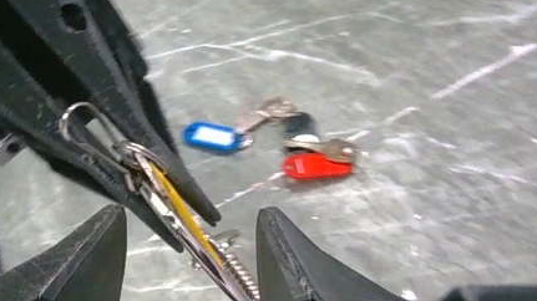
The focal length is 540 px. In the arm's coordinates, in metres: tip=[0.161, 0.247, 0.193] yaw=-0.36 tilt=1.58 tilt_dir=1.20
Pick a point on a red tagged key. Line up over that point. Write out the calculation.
Red tagged key: pixel (318, 167)
Going straight down, the gripper lands at: (216, 280)
Gap right in the picture: about 0.046 m
Gap up in the picture: about 0.150 m
Picture right, in the arm's axes = (cos(yaw), sin(yaw)) = (cos(-0.36), sin(-0.36)) = (0.936, -0.352)
Picture up, in the arm's axes = (-sin(yaw), cos(yaw)) = (0.352, 0.936)
Move = gap right * picture right + gap up * picture up = 0.046 * (0.936, -0.352) + 0.150 * (0.352, 0.936) = (0.096, 0.124) m
Goal = tip + move = (0.161, 0.247) + (0.096, 0.124) = (0.257, 0.371) m
Length of the move = sqrt(0.096^2 + 0.124^2) = 0.157 m
Already lined up (within 0.02 m)? 0.157 >= 0.02, so no
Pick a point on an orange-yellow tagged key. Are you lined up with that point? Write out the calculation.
Orange-yellow tagged key: pixel (183, 209)
Going straight down, the gripper lands at: (216, 280)
Gap right in the picture: about -0.007 m
Gap up in the picture: about 0.016 m
Picture right, in the arm's axes = (cos(yaw), sin(yaw)) = (cos(-0.36), sin(-0.36)) = (0.936, -0.352)
Picture up, in the arm's axes = (-sin(yaw), cos(yaw)) = (0.352, 0.936)
Move = gap right * picture right + gap up * picture up = -0.007 * (0.936, -0.352) + 0.016 * (0.352, 0.936) = (-0.001, 0.017) m
Goal = tip + move = (0.161, 0.247) + (-0.001, 0.017) = (0.160, 0.264) m
Length of the move = sqrt((-0.001)^2 + 0.017^2) = 0.017 m
Lined up (within 0.02 m)? 0.017 < 0.02, so yes
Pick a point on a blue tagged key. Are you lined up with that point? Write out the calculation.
Blue tagged key: pixel (213, 137)
Going straight down, the gripper lands at: (216, 280)
Gap right in the picture: about -0.027 m
Gap up in the picture: about 0.190 m
Picture right, in the arm's axes = (cos(yaw), sin(yaw)) = (cos(-0.36), sin(-0.36)) = (0.936, -0.352)
Picture up, in the arm's axes = (-sin(yaw), cos(yaw)) = (0.352, 0.936)
Move = gap right * picture right + gap up * picture up = -0.027 * (0.936, -0.352) + 0.190 * (0.352, 0.936) = (0.042, 0.187) m
Goal = tip + move = (0.161, 0.247) + (0.042, 0.187) = (0.203, 0.434) m
Length of the move = sqrt(0.042^2 + 0.187^2) = 0.192 m
Lined up (within 0.02 m)? 0.192 >= 0.02, so no
